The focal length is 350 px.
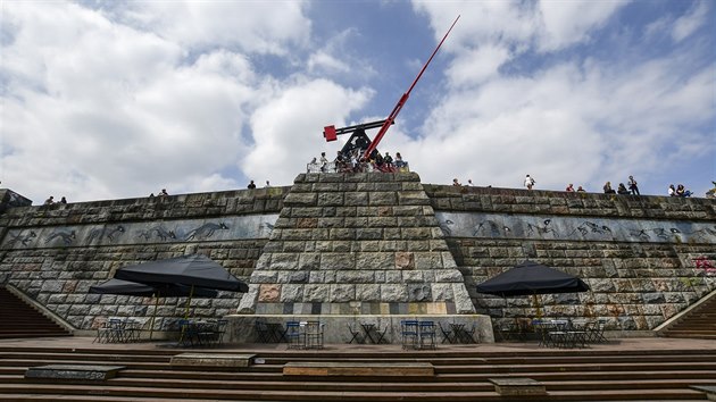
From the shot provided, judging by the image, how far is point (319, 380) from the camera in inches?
245

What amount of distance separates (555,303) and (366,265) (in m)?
6.68

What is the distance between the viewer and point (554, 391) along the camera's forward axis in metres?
6.01

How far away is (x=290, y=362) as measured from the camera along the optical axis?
679 cm

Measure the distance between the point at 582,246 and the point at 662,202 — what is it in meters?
4.92

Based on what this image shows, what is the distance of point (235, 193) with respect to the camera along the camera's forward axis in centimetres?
1504

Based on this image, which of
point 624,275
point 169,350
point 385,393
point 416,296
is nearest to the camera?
point 385,393

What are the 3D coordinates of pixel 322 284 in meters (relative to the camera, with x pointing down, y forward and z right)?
(2.65, 11.11, -1.14)

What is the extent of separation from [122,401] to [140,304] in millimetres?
8073

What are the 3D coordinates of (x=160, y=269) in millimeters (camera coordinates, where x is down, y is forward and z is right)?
(1593, 8102, -4568)

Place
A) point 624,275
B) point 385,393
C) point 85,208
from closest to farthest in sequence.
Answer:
1. point 385,393
2. point 624,275
3. point 85,208

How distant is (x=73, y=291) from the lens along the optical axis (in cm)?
1346

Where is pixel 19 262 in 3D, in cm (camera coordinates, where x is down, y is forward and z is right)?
(266, 1503, -1453)

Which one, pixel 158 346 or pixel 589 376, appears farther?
pixel 158 346

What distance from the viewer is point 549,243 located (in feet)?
45.6

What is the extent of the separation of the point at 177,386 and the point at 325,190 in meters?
8.59

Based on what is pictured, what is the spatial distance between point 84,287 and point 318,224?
952 centimetres

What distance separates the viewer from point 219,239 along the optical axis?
46.3 ft

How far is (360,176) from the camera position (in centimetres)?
1408

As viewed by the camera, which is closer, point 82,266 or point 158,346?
point 158,346

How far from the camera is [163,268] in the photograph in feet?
26.9

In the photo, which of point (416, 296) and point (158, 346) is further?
point (416, 296)

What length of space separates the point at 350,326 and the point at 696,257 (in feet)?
47.6
